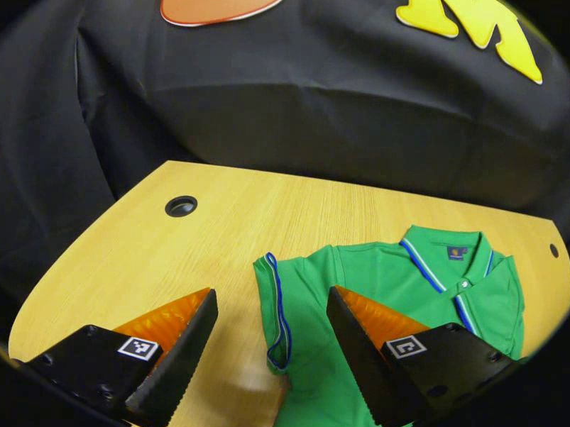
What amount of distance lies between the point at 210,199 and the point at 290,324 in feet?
0.781

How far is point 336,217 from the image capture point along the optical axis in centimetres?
31.8

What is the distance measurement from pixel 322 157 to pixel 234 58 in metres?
0.242

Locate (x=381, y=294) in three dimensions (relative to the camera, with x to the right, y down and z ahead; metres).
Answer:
(0.105, 0.100, 0.217)

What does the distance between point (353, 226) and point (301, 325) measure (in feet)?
0.560

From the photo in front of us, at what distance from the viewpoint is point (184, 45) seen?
0.855 feet

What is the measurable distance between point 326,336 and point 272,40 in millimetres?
438

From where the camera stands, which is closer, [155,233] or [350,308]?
[350,308]

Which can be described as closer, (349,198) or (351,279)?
(351,279)

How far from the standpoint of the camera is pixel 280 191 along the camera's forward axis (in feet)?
1.183

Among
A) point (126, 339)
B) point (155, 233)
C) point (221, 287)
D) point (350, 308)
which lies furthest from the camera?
point (155, 233)

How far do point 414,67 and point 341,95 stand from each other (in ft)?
0.438

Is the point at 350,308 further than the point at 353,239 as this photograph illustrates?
No

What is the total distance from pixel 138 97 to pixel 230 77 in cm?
21.4

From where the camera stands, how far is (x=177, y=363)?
68 millimetres

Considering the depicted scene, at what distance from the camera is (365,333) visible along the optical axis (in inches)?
3.61

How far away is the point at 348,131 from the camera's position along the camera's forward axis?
328mm

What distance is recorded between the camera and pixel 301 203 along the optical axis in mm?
340

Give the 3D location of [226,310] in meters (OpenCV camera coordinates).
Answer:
(-0.057, 0.109, 0.201)

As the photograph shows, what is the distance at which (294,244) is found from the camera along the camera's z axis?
0.908 feet

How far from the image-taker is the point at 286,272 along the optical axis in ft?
0.784

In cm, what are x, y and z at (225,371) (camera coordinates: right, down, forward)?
(-5.0, 15.9, 14.9)

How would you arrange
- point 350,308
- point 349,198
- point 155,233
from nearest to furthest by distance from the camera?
point 350,308
point 155,233
point 349,198
